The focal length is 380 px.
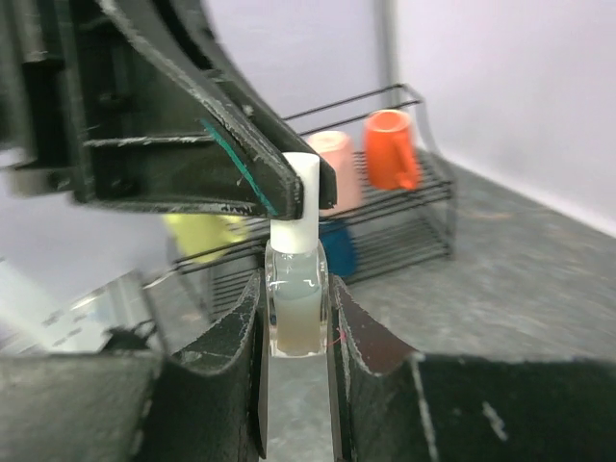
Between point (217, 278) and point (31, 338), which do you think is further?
point (217, 278)

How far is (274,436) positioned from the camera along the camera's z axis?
0.493 m

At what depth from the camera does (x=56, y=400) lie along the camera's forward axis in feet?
0.116

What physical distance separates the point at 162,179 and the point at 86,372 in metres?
0.102

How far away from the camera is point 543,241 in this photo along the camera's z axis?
634mm

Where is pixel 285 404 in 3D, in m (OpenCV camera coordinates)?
(-0.029, 0.241, 0.522)

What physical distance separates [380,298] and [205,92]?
21.63 inches

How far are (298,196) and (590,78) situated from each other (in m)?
0.654

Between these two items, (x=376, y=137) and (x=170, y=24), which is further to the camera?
(x=376, y=137)

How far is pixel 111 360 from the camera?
3.7 cm

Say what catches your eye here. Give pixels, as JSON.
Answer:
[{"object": "small clear bottle", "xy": [296, 313]}]

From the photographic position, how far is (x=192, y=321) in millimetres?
668

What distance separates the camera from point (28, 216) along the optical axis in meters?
0.648

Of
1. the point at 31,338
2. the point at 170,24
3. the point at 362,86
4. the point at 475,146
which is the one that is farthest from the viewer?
the point at 362,86

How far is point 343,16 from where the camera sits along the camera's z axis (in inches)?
30.52

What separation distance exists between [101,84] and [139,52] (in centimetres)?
1.8

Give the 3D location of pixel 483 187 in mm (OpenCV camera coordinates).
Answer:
(363, -91, 767)

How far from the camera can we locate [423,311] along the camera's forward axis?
584 mm
